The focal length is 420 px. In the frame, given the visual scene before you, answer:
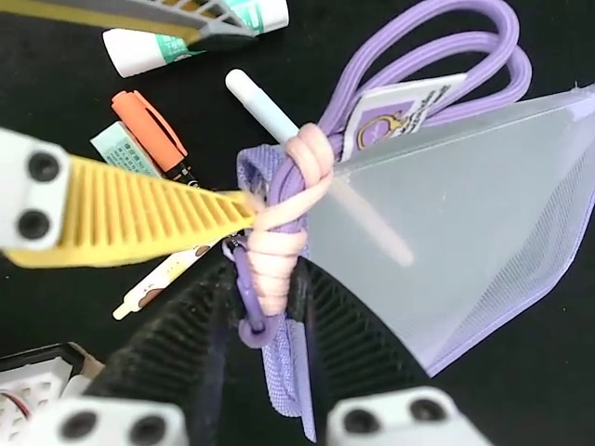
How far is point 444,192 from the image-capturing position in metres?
0.244

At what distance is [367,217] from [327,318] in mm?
139

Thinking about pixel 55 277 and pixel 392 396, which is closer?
pixel 392 396

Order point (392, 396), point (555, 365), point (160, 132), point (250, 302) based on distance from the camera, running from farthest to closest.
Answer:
point (555, 365) → point (160, 132) → point (250, 302) → point (392, 396)

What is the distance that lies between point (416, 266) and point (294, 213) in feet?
0.521

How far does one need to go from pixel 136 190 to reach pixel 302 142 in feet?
0.146

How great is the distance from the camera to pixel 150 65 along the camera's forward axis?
193 millimetres

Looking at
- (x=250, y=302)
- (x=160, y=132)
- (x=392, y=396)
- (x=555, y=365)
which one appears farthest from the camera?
(x=555, y=365)

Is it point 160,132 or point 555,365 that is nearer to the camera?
point 160,132

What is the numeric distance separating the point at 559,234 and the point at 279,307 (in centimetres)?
23.1

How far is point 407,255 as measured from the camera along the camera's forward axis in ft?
0.811

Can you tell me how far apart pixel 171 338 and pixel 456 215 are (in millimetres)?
201

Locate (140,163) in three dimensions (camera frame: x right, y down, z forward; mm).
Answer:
(-71, -25, 198)

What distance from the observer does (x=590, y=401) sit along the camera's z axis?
0.994ft

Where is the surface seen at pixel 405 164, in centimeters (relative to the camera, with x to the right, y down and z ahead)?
(6.3, -2.9, 23.5)

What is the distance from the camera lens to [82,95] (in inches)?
7.99

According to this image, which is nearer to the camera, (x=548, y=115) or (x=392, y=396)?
(x=392, y=396)

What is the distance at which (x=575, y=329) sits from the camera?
0.286 m

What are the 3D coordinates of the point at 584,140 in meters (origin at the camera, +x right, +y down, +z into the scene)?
(0.176, -0.046, 0.255)

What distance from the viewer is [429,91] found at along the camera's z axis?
0.120 meters

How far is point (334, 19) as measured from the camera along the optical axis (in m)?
0.215

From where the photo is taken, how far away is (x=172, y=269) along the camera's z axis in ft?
0.680
